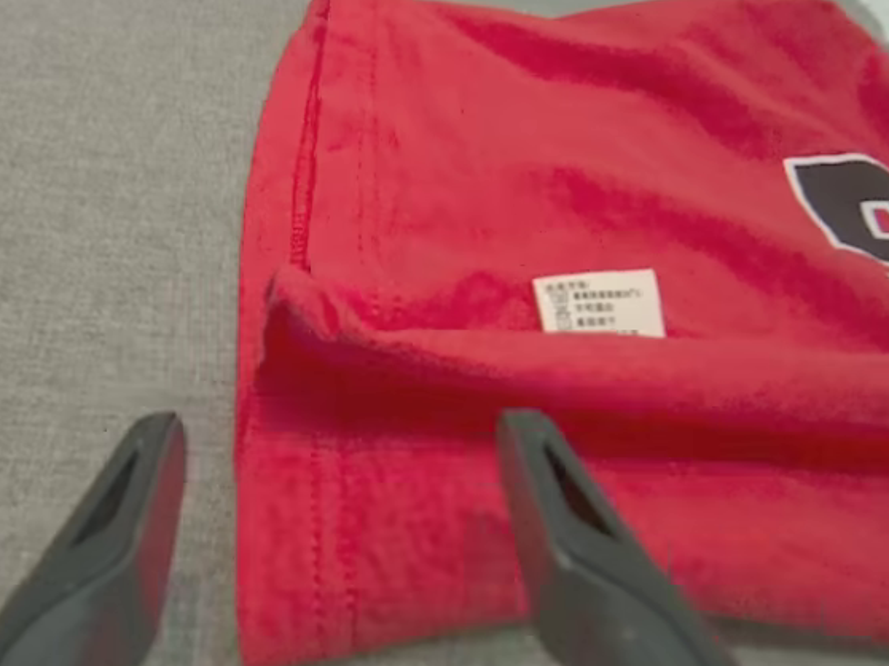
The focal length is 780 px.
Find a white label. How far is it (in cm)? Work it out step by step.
Location: (606, 300)
Edge pixels: (537, 303), (660, 303)
Apparent span = 660 − 537 = 123 px
Actual span ≈ 2.7 cm
Depth = focal length × actual span / apparent span = 780 × 2.7 / 123 = 17.1 cm
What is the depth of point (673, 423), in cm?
14.6
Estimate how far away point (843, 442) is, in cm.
15.2
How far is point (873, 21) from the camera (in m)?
0.326
